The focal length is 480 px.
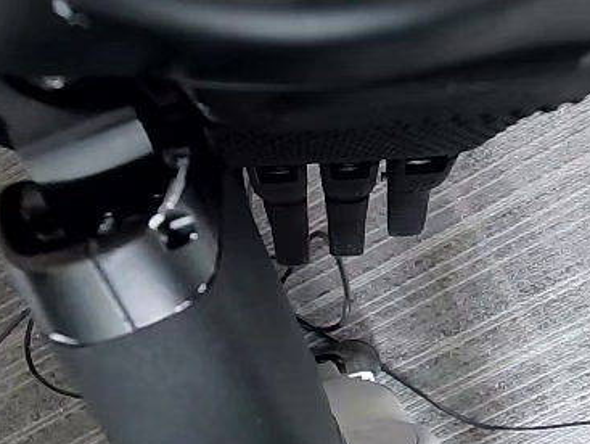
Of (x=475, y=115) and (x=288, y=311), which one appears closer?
(x=475, y=115)

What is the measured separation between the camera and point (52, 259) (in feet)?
0.208

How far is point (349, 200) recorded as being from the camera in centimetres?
15.3

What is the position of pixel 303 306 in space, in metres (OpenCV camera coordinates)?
(0.010, 0.101, 0.570)

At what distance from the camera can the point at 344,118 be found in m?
0.069

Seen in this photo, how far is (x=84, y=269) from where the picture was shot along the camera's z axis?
2.47 inches

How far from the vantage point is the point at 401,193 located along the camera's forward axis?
152mm

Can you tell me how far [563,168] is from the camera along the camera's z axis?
0.555m

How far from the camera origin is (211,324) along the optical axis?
0.237ft

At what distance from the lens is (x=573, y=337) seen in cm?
52.5

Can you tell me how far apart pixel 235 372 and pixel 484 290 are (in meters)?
0.523

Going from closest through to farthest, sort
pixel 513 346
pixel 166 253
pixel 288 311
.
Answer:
pixel 166 253
pixel 288 311
pixel 513 346

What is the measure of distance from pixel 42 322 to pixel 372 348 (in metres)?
0.510

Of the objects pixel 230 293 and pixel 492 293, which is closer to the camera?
pixel 230 293

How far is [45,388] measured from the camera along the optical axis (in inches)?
23.61

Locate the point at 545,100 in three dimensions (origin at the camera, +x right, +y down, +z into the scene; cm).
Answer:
(3.2, -1.5, 6.5)

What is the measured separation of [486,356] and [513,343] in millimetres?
33

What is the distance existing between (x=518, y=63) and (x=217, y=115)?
0.121 feet

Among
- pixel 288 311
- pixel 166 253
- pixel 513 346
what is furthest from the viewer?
pixel 513 346

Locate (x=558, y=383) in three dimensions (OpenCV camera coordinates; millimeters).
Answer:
(293, 179, 520)

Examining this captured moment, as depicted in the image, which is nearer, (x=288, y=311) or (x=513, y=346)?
(x=288, y=311)

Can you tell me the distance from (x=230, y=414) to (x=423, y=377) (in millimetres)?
510

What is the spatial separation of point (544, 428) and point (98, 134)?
23.32 inches
